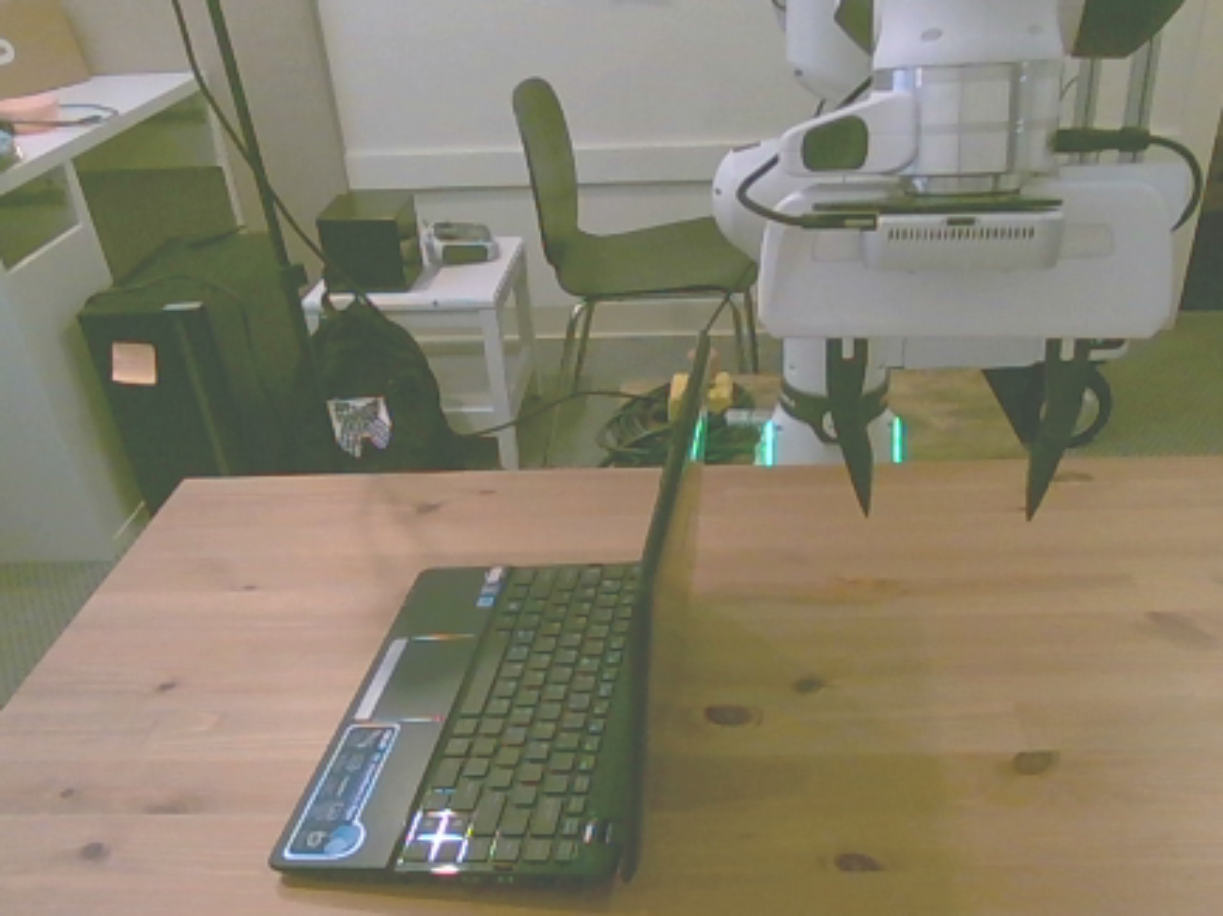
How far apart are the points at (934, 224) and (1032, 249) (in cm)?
4.8
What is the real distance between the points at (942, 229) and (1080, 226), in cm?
6.3
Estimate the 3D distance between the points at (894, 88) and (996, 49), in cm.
4.7
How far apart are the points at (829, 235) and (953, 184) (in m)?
0.065
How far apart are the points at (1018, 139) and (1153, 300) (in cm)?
10.2
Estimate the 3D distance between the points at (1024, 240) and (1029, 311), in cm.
3.3
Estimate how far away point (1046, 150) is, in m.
0.502
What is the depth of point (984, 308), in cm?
54.1
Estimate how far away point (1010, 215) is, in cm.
52.2
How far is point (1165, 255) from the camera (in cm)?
51.4
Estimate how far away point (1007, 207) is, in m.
0.515
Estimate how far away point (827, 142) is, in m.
0.515
